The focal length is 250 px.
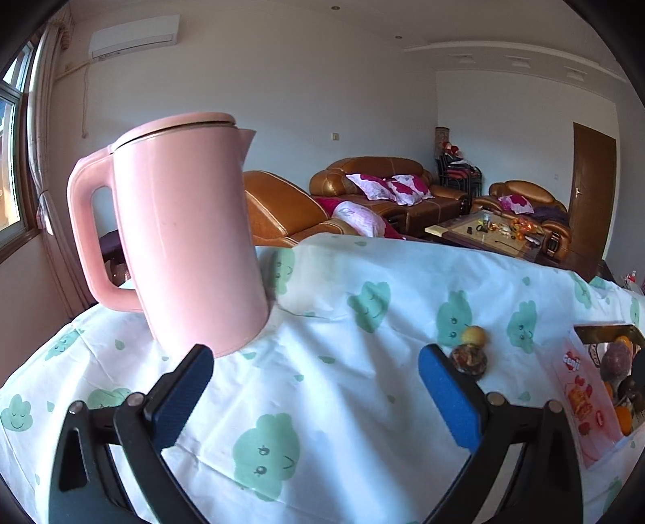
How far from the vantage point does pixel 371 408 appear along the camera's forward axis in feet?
0.491

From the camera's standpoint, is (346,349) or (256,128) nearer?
(346,349)

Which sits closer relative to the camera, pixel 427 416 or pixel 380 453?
pixel 380 453

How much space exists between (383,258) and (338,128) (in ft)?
9.109

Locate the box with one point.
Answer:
(581, 400)

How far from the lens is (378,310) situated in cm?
24.5

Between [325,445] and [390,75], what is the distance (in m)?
3.983

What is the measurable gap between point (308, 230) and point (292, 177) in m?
1.593

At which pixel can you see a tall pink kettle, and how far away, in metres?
[180,238], 0.169 metres

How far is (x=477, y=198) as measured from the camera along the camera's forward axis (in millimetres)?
2976

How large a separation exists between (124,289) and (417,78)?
4.603 m

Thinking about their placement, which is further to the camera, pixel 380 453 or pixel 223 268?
pixel 223 268

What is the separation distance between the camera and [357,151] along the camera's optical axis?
2839 millimetres

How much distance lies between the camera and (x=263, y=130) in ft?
6.796

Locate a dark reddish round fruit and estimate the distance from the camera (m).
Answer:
(469, 360), 0.171 m

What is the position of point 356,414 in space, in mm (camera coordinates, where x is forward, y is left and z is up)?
(145, -24, -103)

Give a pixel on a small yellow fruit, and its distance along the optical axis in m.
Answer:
(474, 335), 0.199 m

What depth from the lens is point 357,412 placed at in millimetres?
146

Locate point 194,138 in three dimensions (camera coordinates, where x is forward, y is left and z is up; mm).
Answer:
(151, 95, 94)

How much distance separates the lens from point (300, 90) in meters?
2.124

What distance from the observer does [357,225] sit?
1247 mm
